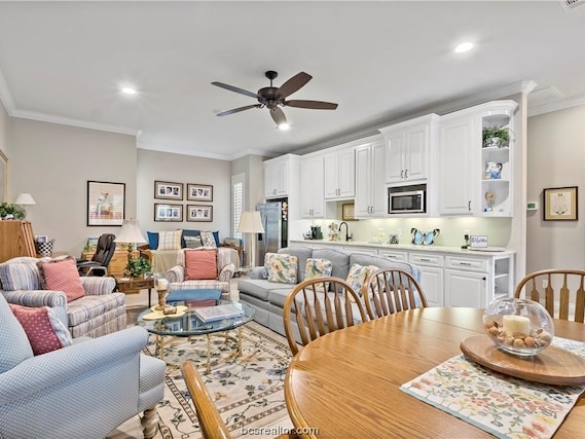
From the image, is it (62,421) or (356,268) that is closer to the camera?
(62,421)

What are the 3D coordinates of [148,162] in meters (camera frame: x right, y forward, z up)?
(-3.06, 6.56, 1.20)

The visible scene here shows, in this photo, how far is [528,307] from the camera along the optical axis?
45.2 inches

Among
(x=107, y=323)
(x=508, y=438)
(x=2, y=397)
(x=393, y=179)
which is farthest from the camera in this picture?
(x=393, y=179)

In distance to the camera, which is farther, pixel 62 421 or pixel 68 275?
pixel 68 275

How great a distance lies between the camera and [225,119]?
194 inches

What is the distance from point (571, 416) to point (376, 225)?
477 cm

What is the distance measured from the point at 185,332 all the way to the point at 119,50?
2.66m

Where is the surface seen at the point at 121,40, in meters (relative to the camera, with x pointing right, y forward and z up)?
(-1.53, 2.76, 1.60)

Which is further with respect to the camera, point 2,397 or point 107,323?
point 107,323

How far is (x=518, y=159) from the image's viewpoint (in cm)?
383

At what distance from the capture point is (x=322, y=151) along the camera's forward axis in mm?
5989

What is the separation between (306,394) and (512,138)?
4.19 m

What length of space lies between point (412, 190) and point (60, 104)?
202 inches

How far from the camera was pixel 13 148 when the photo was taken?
14.9ft

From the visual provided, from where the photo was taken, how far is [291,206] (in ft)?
21.3

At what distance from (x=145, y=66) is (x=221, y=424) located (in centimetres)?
363

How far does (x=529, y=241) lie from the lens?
4424 mm

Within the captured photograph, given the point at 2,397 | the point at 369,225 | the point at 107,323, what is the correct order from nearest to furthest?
1. the point at 2,397
2. the point at 107,323
3. the point at 369,225

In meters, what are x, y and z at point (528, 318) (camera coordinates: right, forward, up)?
(0.81, 1.11, -0.34)

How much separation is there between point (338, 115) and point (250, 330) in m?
3.34

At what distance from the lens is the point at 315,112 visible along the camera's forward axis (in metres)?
4.69

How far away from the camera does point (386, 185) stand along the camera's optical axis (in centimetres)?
485
